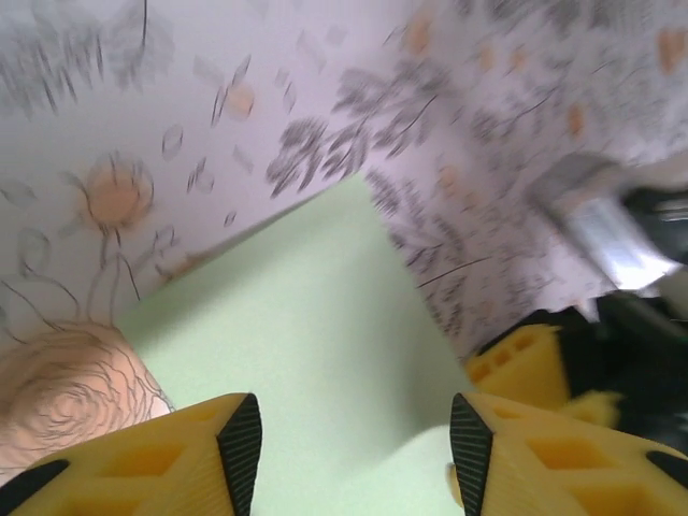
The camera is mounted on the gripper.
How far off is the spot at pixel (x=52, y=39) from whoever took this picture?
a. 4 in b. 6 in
a
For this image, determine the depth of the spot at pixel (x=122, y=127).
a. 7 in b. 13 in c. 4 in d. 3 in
c
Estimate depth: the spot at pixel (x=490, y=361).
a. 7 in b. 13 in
a
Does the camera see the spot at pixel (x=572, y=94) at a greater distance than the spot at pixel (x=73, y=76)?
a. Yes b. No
a
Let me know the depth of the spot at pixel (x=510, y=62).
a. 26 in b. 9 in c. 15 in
b
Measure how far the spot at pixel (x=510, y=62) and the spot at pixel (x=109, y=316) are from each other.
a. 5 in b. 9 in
b
